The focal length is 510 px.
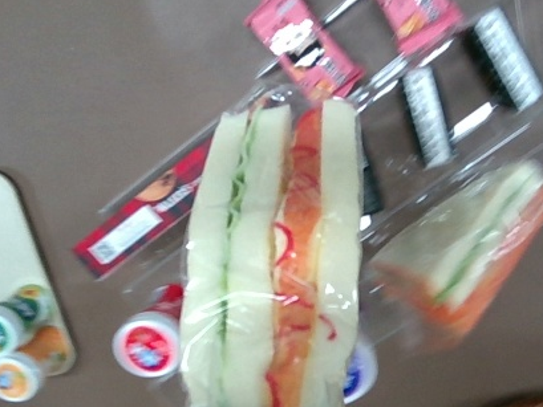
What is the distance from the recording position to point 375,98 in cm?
51.4

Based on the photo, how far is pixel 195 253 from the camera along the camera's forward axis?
0.485 ft

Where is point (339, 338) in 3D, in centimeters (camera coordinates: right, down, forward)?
(1.7, 3.4, 12.8)

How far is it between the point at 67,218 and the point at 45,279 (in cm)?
8.3

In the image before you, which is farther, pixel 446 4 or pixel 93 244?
pixel 93 244

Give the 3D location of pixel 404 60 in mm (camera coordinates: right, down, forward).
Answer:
(131, -141, 500)

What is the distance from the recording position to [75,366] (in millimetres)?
654

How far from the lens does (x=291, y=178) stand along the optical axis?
16.2 cm

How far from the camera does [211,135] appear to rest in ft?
1.807

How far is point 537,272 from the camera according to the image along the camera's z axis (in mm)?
538

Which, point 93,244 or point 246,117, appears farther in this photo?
point 93,244

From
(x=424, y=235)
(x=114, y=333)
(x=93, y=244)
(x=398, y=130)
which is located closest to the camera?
(x=424, y=235)

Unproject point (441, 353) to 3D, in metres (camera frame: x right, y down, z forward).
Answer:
(0.197, 0.174, 0.578)

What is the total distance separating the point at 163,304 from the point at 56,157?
0.238 metres

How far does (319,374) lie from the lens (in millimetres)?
122

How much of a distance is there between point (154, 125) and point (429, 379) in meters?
0.429

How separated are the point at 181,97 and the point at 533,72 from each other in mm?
342

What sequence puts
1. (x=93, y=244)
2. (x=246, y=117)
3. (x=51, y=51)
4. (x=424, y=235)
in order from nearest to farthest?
(x=246, y=117) < (x=424, y=235) < (x=93, y=244) < (x=51, y=51)

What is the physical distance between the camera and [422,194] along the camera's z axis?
531mm

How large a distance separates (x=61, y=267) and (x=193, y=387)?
54.9 cm

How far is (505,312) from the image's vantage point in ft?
1.818

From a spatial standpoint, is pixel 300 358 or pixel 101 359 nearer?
pixel 300 358

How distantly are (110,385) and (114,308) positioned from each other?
109 mm
